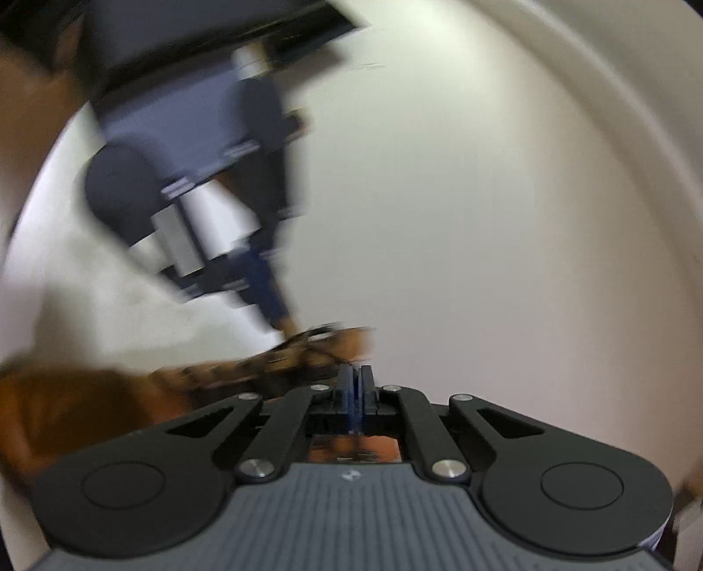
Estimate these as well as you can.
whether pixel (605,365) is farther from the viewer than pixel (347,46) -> no
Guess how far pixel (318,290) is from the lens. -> about 1.84 meters
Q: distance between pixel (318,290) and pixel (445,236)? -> about 0.76 meters
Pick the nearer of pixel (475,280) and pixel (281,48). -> pixel (475,280)
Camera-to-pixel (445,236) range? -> about 1.63 meters
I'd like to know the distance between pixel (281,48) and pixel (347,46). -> about 0.49 meters
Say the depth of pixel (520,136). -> about 1.49 meters
